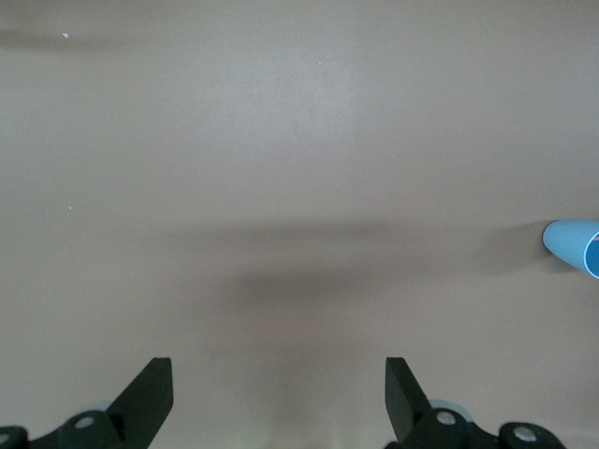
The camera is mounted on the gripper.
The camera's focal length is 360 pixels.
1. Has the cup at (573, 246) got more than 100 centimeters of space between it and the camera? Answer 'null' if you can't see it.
No
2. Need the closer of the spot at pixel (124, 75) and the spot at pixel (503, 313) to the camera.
The spot at pixel (124, 75)
